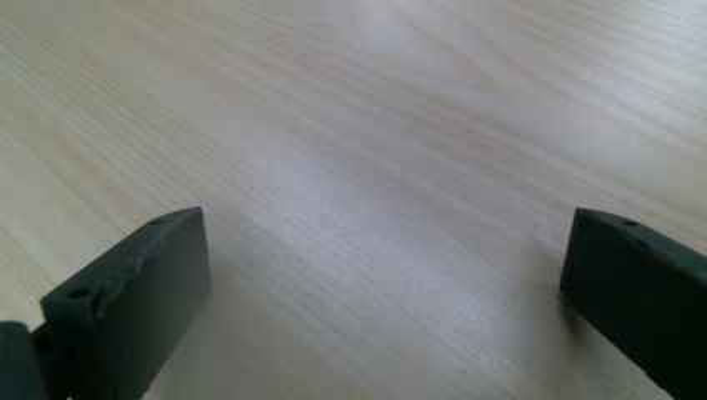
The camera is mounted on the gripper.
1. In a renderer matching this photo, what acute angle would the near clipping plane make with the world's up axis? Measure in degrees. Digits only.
63
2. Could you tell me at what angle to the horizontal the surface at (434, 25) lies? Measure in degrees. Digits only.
0
